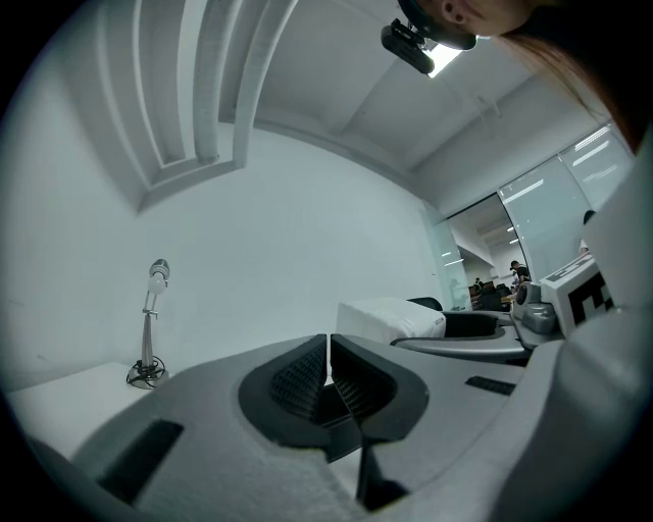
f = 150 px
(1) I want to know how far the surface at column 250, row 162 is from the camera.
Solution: 85.3 cm
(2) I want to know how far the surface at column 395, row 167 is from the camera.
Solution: 230.6 cm
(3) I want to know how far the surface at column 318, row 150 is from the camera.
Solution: 121.5 cm
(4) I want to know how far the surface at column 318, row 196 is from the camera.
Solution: 102.1 cm
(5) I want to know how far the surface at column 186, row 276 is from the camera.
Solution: 52.9 cm
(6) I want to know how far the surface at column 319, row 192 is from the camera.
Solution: 103.7 cm
